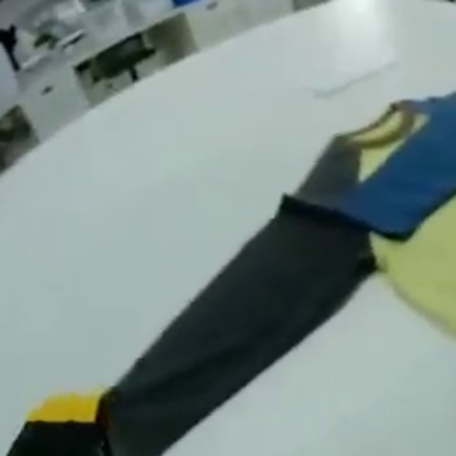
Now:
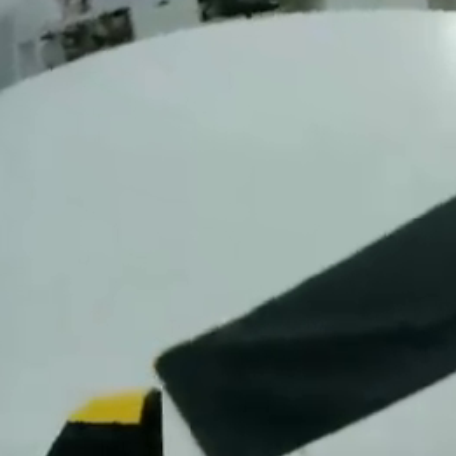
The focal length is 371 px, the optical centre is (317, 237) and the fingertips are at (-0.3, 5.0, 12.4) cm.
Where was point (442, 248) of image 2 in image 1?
[250, 279]
